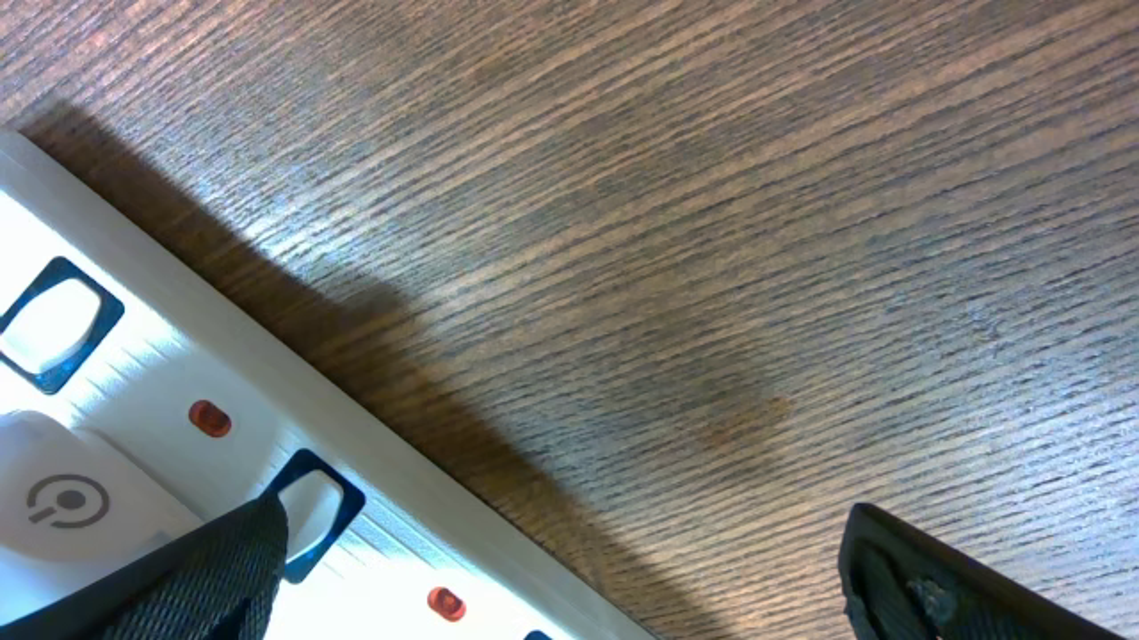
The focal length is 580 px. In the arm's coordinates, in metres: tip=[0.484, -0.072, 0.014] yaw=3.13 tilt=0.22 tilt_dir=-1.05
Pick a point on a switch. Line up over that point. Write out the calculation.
Switch: at (45, 335)
Spot straight below the gripper: (577, 459)
Error right in the picture: about -0.091 m
Error up in the picture: about 0.030 m
Picture right, in the arm's axes = (cos(yaw), sin(yaw)) = (cos(3.13), sin(3.13)) = (-1.000, 0.012)
Picture up, in the arm's axes = (-sin(yaw), cos(yaw)) = (-0.012, -1.000)
Move = error right * picture right + error up * picture up = -0.091 * (-1.000, 0.012) + 0.030 * (-0.012, -1.000) = (0.091, -0.031) m
New position = tip + move = (0.484, -0.072) + (0.091, -0.031) = (0.575, -0.103) m
Length of the move = sqrt(0.091^2 + (-0.031)^2) = 0.096 m
Lined up already (within 0.02 m)? 0.096 >= 0.02, so no
